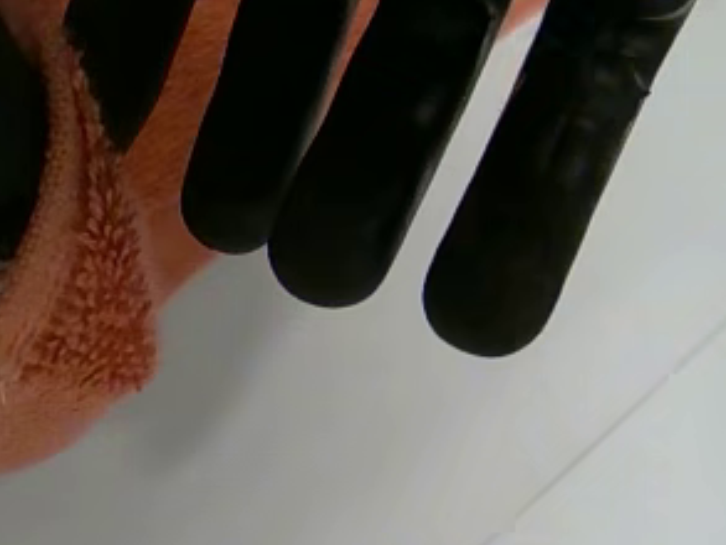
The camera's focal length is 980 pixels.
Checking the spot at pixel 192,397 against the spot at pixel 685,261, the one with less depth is the spot at pixel 192,397.
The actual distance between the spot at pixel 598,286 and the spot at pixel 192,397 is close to 136 mm.
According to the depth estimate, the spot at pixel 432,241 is 250 mm from the camera.
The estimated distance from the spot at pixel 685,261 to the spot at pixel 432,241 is 106 mm.
